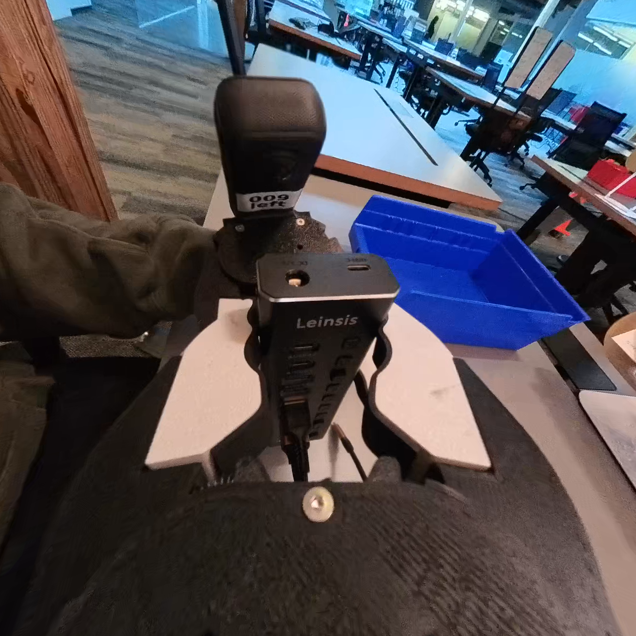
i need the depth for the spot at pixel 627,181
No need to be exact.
approximately 140 cm
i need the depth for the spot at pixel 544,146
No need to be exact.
approximately 456 cm
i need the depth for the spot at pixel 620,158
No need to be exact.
approximately 293 cm
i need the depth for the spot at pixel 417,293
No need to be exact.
approximately 29 cm
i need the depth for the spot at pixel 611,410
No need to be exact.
approximately 41 cm
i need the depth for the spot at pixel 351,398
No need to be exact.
approximately 31 cm
